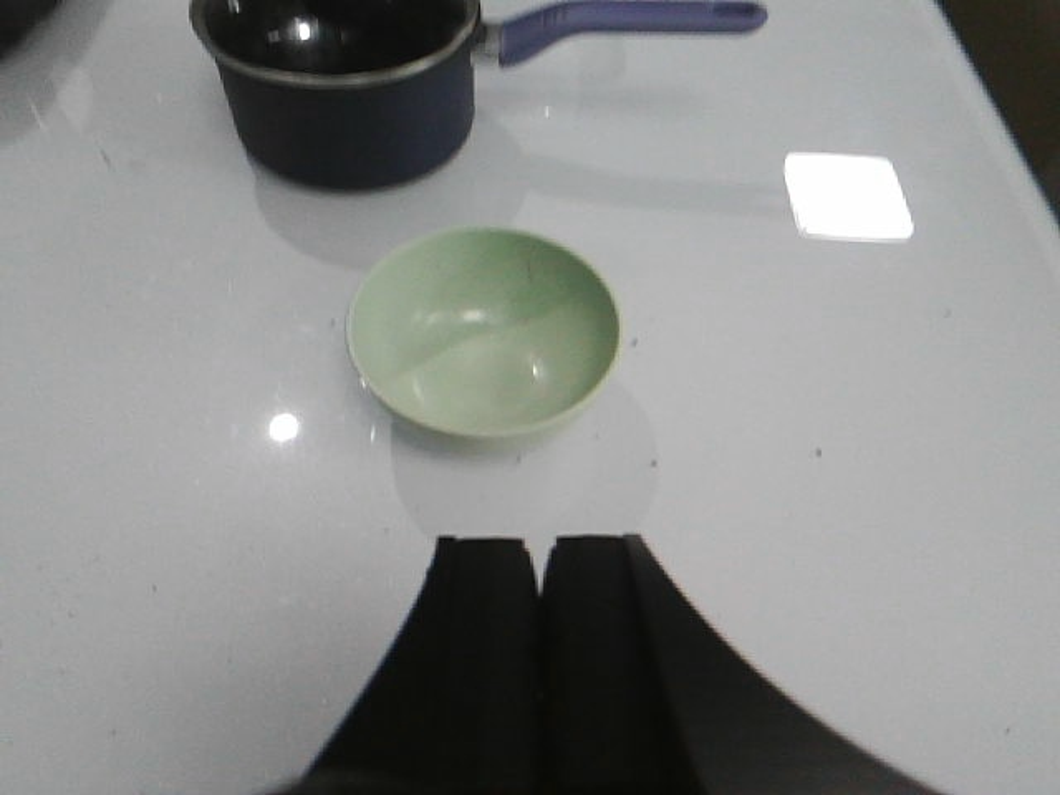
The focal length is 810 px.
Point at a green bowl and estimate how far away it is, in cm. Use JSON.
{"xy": [484, 330], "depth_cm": 47.4}
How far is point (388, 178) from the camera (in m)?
0.53
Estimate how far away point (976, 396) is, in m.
0.47
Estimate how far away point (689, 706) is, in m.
0.08
